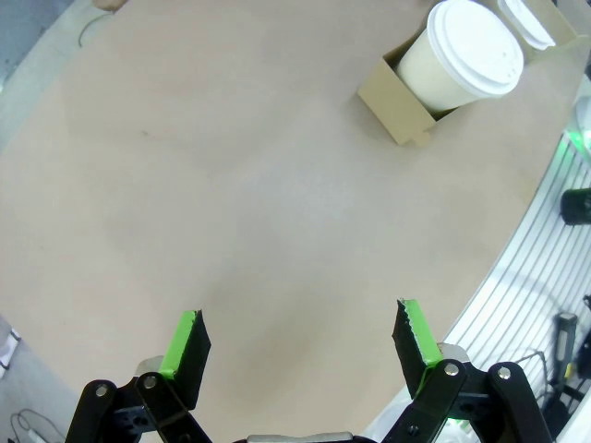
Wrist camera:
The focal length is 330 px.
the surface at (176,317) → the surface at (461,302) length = 13.5 inches
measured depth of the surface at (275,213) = 14.1 inches
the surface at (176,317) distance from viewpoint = 13.6 inches
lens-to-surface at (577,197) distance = 20.6 inches
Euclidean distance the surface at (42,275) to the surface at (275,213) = 11.9 inches
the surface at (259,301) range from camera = 14.0 inches
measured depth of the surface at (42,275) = 12.9 inches
